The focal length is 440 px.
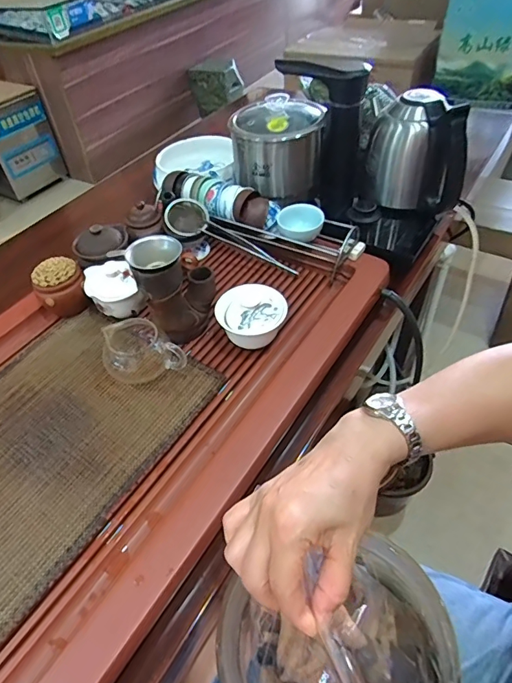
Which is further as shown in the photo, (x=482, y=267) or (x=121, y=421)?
(x=482, y=267)

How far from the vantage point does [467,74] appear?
1.807 metres

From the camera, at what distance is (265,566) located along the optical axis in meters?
0.293

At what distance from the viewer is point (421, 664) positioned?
0.332m

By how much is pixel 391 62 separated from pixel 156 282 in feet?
6.204

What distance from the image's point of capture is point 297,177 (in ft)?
2.638

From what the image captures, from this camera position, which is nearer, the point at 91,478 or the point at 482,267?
the point at 91,478

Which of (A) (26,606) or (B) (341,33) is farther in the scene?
(B) (341,33)

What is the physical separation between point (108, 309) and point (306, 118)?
478 millimetres

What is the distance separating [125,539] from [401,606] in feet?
0.875

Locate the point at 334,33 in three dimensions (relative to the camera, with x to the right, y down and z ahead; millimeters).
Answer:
(354, -1406, 2035)

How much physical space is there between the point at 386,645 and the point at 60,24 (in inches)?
106.16

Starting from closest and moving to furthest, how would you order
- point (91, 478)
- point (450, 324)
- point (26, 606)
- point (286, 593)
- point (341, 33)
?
point (286, 593) < point (26, 606) < point (91, 478) < point (450, 324) < point (341, 33)

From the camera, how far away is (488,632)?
0.484 m

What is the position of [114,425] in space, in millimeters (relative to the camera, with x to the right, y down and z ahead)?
(-176, 104, 530)

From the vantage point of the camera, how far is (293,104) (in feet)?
2.508

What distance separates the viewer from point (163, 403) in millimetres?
551

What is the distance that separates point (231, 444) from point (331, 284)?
307 millimetres

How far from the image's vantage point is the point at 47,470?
492 millimetres

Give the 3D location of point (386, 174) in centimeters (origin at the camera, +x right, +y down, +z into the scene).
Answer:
(22.1, -28.5, 76.7)

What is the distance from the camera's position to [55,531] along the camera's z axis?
44.7 cm

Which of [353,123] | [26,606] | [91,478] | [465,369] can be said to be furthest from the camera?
[353,123]

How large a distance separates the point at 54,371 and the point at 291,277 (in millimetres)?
384
